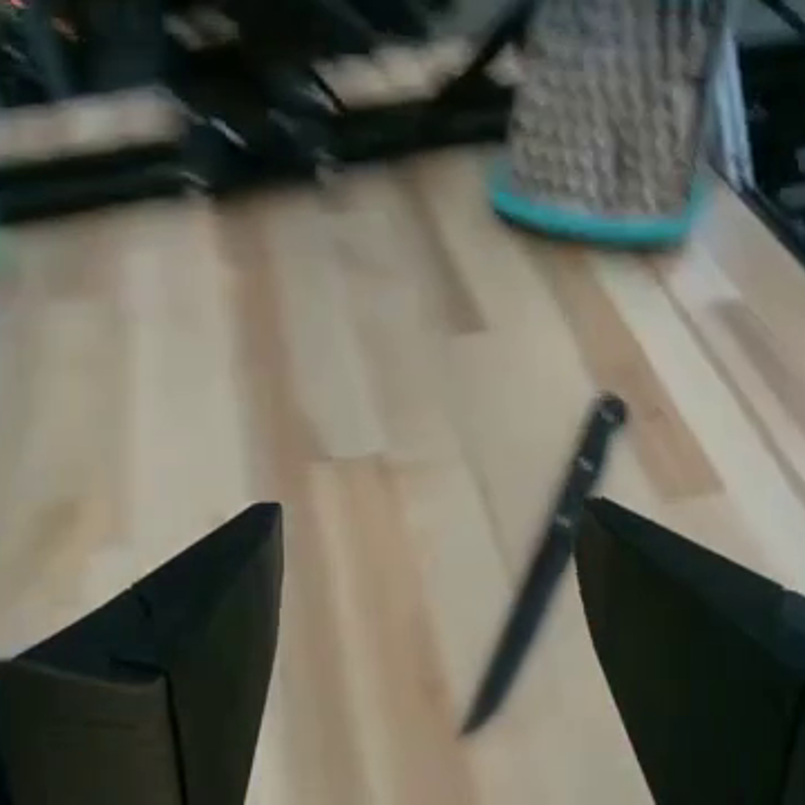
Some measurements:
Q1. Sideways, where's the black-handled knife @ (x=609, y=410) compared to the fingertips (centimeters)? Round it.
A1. right: 13 cm

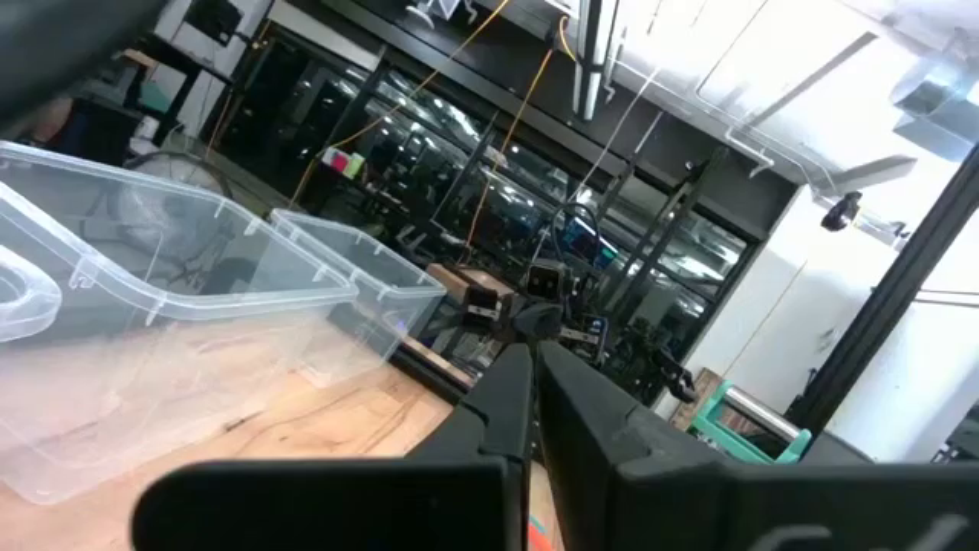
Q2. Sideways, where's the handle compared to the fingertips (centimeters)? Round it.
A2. left: 21 cm

